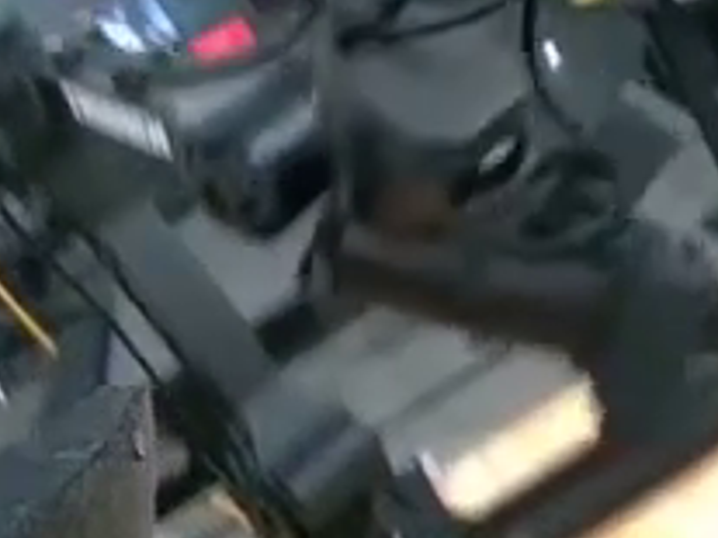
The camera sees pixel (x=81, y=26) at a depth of 133.1 cm.
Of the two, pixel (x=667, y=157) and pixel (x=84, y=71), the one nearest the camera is pixel (x=667, y=157).
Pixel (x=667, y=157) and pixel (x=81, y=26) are 100.1 cm apart.
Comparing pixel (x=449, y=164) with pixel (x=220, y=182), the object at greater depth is pixel (x=220, y=182).
